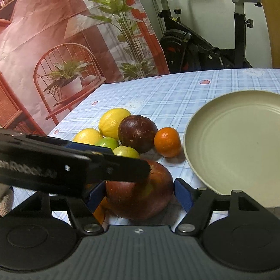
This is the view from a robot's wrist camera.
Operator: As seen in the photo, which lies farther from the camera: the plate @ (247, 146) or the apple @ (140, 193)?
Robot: plate
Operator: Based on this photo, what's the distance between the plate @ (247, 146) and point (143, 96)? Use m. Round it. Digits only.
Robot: 0.29
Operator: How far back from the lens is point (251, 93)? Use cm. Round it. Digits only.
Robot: 21
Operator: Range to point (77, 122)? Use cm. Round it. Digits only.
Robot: 46
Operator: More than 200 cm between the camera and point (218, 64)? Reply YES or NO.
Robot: NO
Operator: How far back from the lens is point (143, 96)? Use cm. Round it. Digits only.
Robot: 40
